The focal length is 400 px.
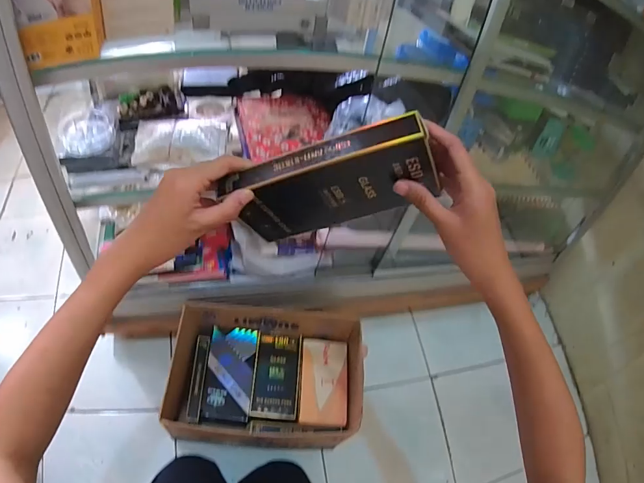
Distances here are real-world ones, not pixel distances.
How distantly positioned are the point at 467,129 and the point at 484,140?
0.301ft

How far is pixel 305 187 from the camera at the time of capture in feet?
1.07

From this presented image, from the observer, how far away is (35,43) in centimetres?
33.0

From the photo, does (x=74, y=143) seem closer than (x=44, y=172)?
No

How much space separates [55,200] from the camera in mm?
461

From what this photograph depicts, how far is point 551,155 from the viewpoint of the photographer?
83.2cm

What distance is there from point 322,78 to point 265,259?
1.249 ft

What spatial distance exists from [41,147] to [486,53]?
60.1cm

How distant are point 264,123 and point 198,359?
47.7 centimetres

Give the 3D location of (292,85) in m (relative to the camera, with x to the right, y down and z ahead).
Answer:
(-0.047, -0.307, 0.747)

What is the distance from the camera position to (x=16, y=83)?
0.32 meters

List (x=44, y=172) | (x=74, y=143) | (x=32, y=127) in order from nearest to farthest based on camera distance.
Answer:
(x=32, y=127) < (x=44, y=172) < (x=74, y=143)

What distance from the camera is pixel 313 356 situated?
799mm

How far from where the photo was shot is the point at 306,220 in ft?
1.19

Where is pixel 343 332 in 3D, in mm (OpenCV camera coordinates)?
(48, 187, 821)

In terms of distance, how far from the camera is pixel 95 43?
36.7cm

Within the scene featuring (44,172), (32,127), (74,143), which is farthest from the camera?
(74,143)

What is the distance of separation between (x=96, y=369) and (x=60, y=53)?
0.70 m

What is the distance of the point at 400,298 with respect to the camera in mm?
982

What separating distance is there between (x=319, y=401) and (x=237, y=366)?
0.580ft

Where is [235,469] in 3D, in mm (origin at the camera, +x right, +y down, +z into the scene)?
(-150, 440, 667)

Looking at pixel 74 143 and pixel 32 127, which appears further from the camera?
pixel 74 143
